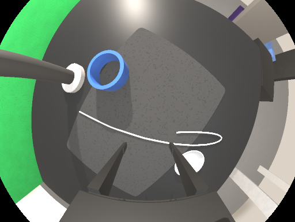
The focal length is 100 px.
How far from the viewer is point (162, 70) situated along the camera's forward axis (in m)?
0.232

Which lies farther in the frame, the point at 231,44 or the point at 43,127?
the point at 43,127

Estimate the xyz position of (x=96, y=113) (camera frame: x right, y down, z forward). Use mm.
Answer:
(-138, 9, 249)

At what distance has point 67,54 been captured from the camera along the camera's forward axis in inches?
9.42

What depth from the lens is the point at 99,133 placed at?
0.253 metres

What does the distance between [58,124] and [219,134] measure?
535mm

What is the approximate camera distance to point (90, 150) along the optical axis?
260mm

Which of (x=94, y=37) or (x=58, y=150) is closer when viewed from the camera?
(x=94, y=37)

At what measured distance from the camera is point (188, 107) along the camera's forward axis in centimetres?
23.7

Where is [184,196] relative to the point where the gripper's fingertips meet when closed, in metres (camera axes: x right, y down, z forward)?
(0.137, 0.266, 0.109)

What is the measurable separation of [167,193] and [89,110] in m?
0.374

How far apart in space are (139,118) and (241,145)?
0.387 metres

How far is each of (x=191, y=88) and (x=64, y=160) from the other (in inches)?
20.59

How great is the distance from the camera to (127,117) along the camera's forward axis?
246 millimetres

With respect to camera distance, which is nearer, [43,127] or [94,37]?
[94,37]

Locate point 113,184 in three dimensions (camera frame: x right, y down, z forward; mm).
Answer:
(-116, 250, 268)

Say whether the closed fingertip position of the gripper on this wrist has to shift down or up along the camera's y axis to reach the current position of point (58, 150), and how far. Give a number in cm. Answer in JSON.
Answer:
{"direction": "down", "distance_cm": 11.0}

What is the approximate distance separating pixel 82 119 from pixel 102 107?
8.3cm

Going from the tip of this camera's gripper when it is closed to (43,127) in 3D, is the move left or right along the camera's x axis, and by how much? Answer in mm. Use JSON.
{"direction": "left", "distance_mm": 463}

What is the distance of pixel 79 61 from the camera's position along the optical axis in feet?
0.788

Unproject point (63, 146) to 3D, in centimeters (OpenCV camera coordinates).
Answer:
(-32.0, 13.4, 26.9)

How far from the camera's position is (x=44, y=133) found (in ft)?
0.892

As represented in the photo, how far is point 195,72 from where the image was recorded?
9.00 inches

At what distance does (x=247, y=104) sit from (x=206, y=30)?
29.0 centimetres

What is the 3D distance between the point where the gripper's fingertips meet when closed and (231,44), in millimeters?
423
